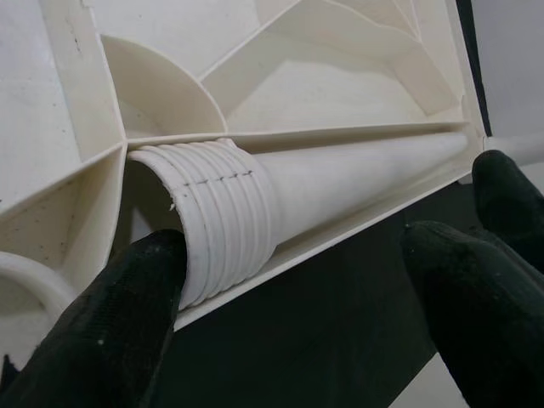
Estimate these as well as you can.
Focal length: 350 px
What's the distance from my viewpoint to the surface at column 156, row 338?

7 centimeters

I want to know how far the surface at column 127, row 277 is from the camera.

7 centimeters

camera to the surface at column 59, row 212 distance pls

10 centimeters

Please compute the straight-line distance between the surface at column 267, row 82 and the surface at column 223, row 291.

11 centimeters

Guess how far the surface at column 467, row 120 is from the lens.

29 centimeters

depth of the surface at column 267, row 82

17 centimeters

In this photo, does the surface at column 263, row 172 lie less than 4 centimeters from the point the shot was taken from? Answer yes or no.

No

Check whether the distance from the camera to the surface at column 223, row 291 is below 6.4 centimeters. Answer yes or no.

No

